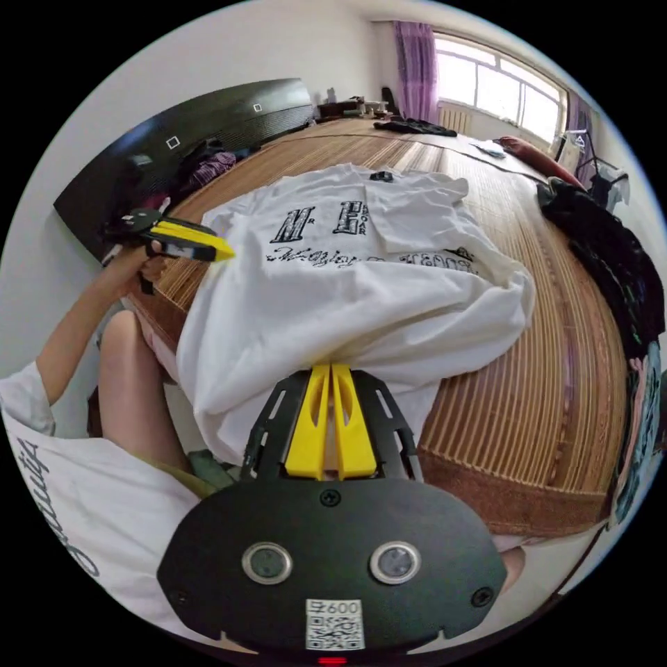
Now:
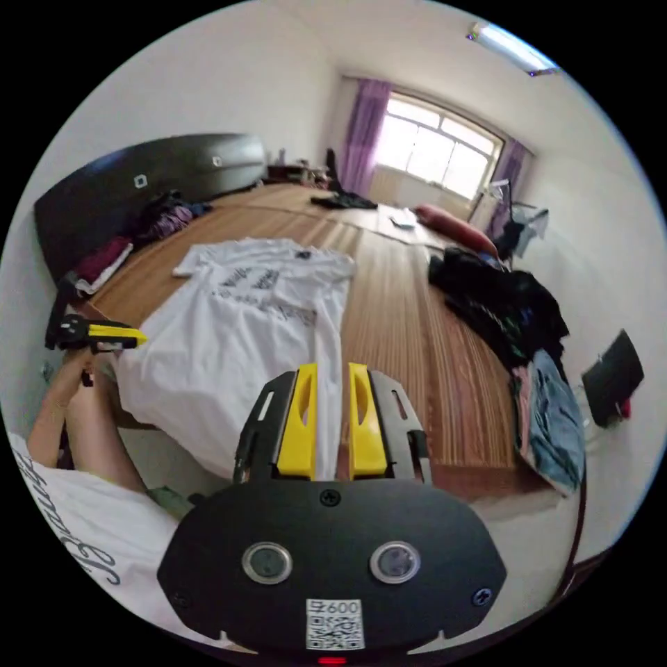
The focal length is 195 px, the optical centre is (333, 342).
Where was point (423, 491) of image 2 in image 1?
on the gripper
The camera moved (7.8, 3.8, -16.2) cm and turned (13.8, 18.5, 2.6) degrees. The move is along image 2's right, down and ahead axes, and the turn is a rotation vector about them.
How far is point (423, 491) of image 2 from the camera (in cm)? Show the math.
Same point in image 1: it moves with the camera, so can't triangulate
Estimated depth ≈ 4.3 cm
